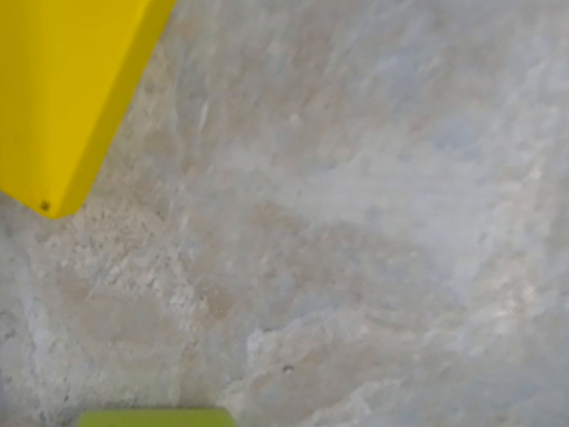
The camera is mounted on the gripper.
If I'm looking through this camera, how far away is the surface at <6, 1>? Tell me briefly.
Roughly 6.1 centimeters.
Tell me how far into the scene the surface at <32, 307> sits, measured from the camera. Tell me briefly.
It's about 7.9 centimeters away.
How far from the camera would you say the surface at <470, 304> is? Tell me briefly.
Looks like 9.0 centimeters.
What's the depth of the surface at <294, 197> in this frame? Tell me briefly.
I'd estimate 8.4 centimeters.
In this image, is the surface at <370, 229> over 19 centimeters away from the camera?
No
